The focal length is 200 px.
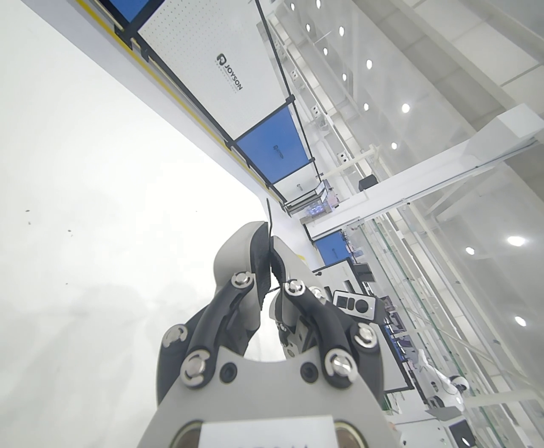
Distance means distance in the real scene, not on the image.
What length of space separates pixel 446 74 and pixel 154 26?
4.139 metres

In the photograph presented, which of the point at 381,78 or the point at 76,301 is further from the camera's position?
the point at 381,78

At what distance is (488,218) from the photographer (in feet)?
11.022

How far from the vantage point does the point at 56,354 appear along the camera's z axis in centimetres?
13.2

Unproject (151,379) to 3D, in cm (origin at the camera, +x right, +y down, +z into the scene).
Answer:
(-11.3, 13.6, 18.0)

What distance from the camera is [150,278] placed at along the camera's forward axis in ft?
0.739

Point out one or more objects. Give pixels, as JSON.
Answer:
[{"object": "thin black strip", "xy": [268, 214]}]

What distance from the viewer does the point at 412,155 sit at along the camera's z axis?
4.166 m

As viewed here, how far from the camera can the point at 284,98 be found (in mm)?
2166

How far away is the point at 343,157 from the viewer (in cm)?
509.5

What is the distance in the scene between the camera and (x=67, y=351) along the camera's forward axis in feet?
0.454

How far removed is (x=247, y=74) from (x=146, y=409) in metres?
2.460

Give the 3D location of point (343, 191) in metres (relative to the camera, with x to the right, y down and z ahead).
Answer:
(1.943, -1.193, 5.052)

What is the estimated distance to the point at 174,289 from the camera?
9.78 inches

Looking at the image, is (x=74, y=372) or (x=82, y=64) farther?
(x=82, y=64)

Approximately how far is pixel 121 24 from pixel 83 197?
2.226 meters

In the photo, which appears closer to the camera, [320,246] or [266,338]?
[266,338]

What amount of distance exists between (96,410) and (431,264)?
625.5cm
